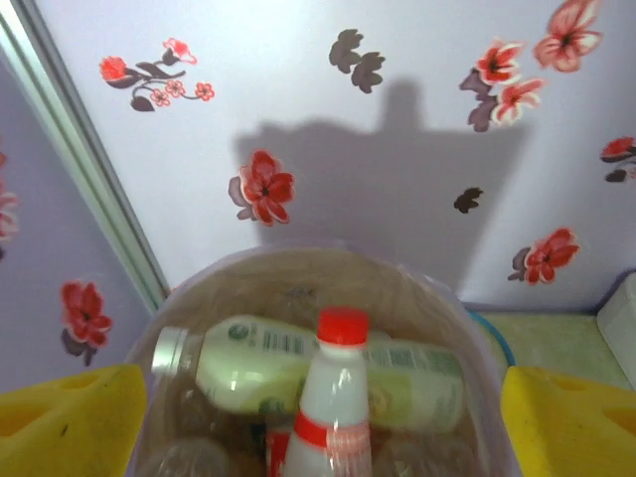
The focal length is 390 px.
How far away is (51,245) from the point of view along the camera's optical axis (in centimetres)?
43.0

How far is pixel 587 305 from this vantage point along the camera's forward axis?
64.1 centimetres

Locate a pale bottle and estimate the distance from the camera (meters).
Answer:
(248,368), 0.246 meters

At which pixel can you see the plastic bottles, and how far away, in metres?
[298, 363], 0.250 metres

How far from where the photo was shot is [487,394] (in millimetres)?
247

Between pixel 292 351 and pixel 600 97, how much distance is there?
417 mm

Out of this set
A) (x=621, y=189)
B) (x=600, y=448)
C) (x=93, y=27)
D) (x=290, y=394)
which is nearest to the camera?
(x=600, y=448)

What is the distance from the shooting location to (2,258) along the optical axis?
0.367 m

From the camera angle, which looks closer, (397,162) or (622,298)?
(397,162)

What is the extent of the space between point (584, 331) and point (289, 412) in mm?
561

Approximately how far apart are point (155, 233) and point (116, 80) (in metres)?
0.222

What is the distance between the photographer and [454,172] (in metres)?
0.479

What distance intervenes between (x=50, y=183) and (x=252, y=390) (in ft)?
1.144

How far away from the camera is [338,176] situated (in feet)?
1.608

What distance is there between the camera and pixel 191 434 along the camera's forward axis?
0.842 feet

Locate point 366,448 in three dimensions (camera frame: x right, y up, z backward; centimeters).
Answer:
(2.8, -12.2, -22.5)

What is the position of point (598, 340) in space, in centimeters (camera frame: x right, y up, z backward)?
(43.2, -15.7, -59.5)

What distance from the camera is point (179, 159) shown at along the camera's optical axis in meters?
0.480

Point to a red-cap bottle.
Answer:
(333, 397)

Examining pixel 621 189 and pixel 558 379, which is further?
pixel 621 189
